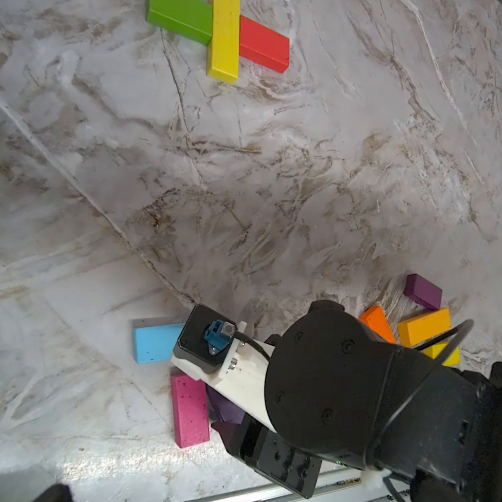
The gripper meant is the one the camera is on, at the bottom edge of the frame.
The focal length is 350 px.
distance from camera to the purple block located at (422, 289) (m)?
Looks like 0.47 m.
In the tool frame, what's the up-or-down component of the offset to the green block located at (178, 11) from the tool axis (m)?
0.17 m up in the tool frame.
Left or right: which way must the jaws travel to line up with the red block located at (264, 45)?
Right!
To point directly at the red block located at (264, 45), which way does the arm need to shift in the wrist camera view, upward or downward?
Up in the wrist-cam view.
The purple block located at (422, 289) sideways from the fingers: how far (m)?
0.24 m to the right, approximately.
Tell me how much farther the gripper must advance to line up with the red block located at (264, 45). Report lengths in m.
Estimated 0.37 m.
State the lateral offset of the yellow block located at (226, 22) with respect to the gripper tips. Report lengths in m.
0.02 m to the left or so.
find the forward offset of the yellow block located at (226, 22) from the fingertips along the tool axis
Report lengths in m.
0.36 m in the pointing direction.
